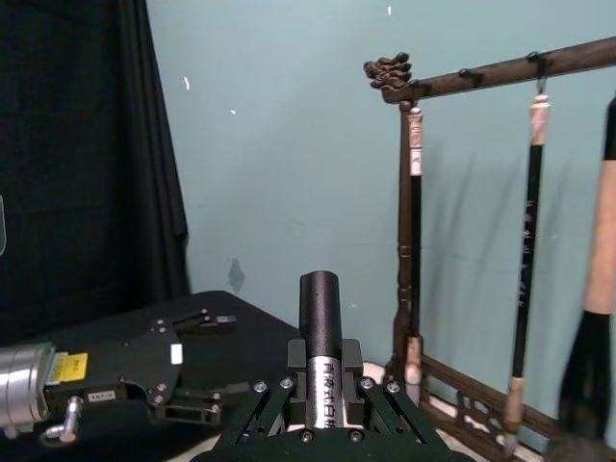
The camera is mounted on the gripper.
[request] camera-to-pixel (101, 21) minus camera-to-pixel (62, 436), in centimetres? Number only.
[reply] 57.6
[request] Is pixel (552, 105) more than 20 cm from where the picture was taken? Yes or no?
[reply] yes
[request] Is pixel (212, 379) or pixel (285, 185) the nearer one?
[reply] pixel (212, 379)
[request] how far away is pixel (71, 80) from the camera in this shot
Answer in centimetres. Number only.
[reply] 80.9
[request] What depth does the camera see pixel (586, 306) at, in centimetres? Number only.
[reply] 20.8
[request] I'd like to know the distance between pixel (552, 105) and pixel (71, 80). Answer in centimetres. Number only.
[reply] 89.2
